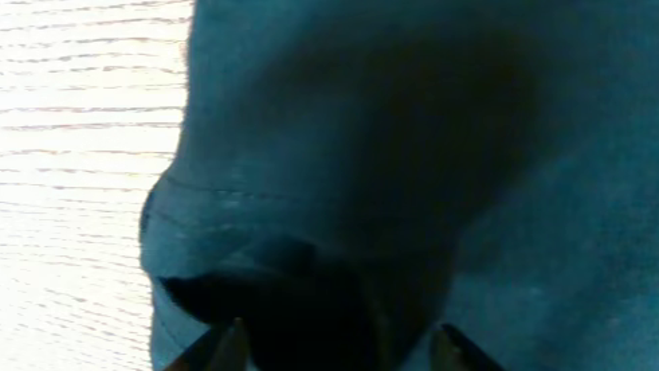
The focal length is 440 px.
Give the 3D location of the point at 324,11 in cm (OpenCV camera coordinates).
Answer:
(-0.1, -4.1, 10.2)

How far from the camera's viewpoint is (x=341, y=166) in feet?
0.344

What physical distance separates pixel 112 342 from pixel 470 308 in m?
0.139

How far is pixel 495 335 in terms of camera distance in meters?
0.112

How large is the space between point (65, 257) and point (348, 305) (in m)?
0.122

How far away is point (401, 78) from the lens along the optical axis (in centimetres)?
10.1

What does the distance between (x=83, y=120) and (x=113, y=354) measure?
0.092 m

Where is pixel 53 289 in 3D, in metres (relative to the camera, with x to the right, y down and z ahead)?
(-0.112, 0.042, 0.178)

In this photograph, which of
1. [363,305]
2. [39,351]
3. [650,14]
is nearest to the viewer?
[650,14]

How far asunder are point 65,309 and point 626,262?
195mm

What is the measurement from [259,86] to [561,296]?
89 mm

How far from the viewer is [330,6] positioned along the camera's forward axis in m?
0.102

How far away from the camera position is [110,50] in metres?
0.143

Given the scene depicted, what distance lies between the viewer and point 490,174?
103 millimetres

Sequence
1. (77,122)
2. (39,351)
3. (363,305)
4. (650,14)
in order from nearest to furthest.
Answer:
1. (650,14)
2. (363,305)
3. (77,122)
4. (39,351)

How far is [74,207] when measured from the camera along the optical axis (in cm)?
16.4

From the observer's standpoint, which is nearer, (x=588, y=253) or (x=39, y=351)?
(x=588, y=253)

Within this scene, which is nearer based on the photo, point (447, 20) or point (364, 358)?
point (447, 20)

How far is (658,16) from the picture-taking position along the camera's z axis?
0.278 feet

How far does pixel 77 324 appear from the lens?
6.98 inches

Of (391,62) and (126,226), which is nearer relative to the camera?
(391,62)

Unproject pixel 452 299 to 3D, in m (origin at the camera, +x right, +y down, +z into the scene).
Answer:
(0.033, 0.030, 0.114)

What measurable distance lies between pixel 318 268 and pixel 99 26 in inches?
4.18
